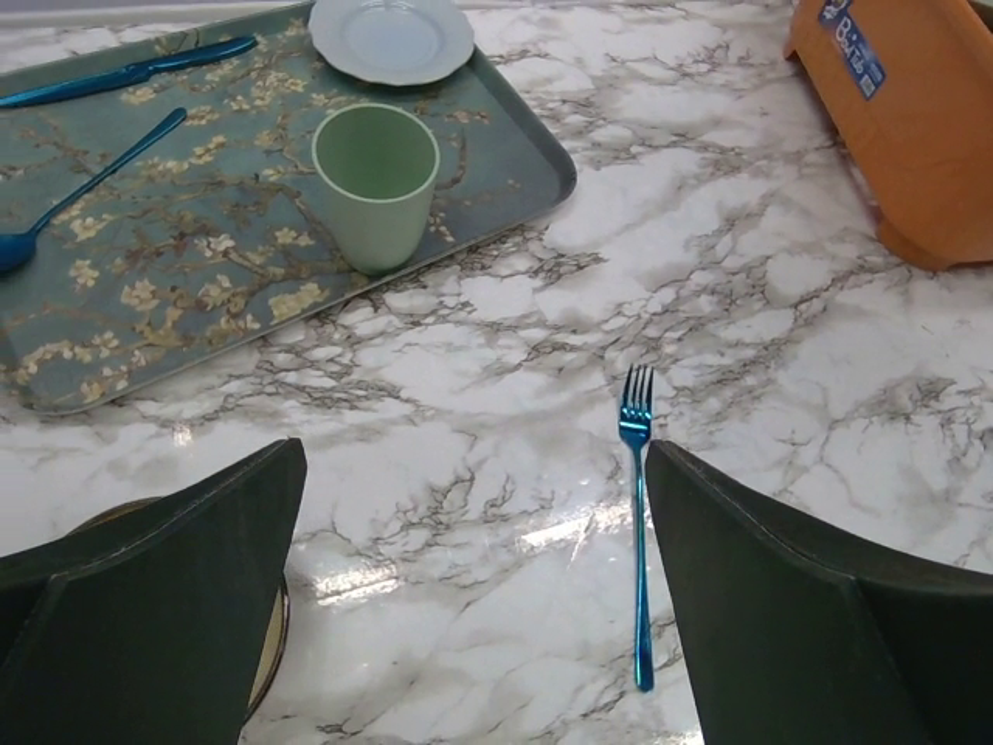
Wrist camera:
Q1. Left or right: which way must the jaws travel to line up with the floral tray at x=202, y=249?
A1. left

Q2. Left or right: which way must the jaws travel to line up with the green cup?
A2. left

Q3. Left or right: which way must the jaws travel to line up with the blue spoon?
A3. left

